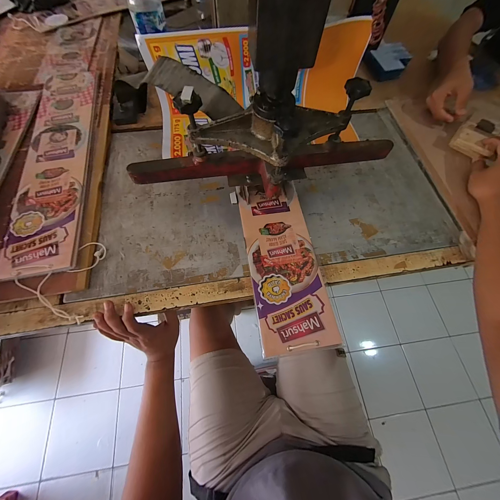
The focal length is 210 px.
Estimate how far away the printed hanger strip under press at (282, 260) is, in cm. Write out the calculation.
Opposite edges: (285, 183), (312, 348)
Physical size ≈ 31.2 cm
Apparent size = sqrt((312 - 285)^2 + (348 - 183)^2) = 167 px
Depth = focal length * physical size / apparent size = 210 * 31.2 / 167 = 39.2 cm
